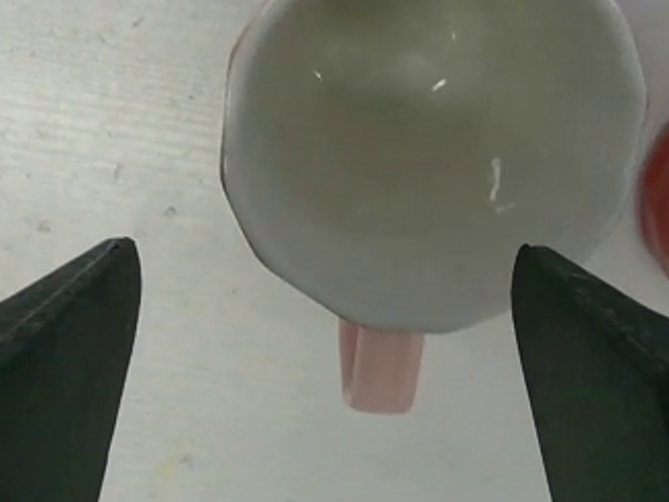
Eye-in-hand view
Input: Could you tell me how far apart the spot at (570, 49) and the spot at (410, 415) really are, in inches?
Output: 7.2 inches
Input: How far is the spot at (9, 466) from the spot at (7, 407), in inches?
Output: 0.3 inches
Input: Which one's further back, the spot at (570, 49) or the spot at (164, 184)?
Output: the spot at (164, 184)
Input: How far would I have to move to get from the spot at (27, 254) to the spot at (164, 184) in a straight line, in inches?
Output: 2.1 inches
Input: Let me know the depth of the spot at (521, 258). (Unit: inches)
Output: 5.7 inches
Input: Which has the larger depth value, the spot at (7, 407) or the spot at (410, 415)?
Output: the spot at (410, 415)
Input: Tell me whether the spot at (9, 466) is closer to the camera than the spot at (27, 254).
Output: yes
